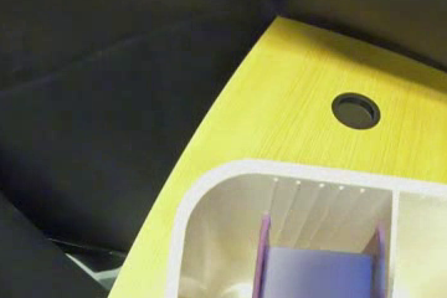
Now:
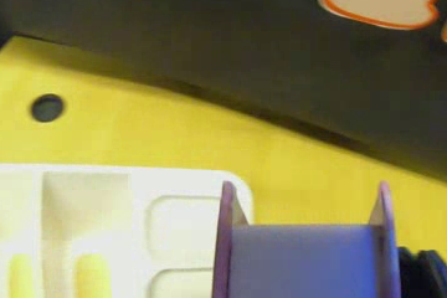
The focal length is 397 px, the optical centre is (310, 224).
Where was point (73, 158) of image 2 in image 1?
[404, 179]
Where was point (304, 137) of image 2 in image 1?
out of view
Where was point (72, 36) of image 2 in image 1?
[426, 21]
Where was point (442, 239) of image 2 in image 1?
out of view
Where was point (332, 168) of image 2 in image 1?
out of view
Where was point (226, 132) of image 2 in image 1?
out of view
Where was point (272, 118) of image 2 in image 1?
out of view
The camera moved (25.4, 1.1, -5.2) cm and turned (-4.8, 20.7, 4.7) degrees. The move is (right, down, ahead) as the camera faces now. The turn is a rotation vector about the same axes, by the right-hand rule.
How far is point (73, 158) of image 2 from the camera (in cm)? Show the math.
Same point in image 1: (404, 179)
Lens distortion: too large to triangulate
Depth by eye ≈ 44.7 cm
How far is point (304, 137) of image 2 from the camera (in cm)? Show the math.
Same point in image 1: out of view, so can't triangulate
Depth by eye ≈ 63.4 cm
